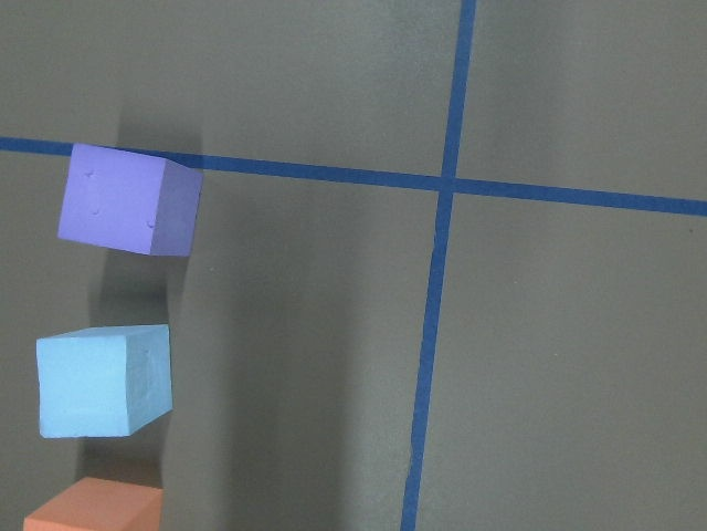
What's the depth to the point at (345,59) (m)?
0.362 m, roughly.
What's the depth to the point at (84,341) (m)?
0.313 m, roughly.
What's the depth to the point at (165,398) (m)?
0.362 m, roughly.
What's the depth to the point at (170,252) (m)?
0.340 m, roughly.
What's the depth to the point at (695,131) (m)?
0.344 m, roughly.
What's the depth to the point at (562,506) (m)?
0.351 m, roughly.
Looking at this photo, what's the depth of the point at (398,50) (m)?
0.359 m from the camera.
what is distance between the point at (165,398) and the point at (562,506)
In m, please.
It comes to 0.287 m.
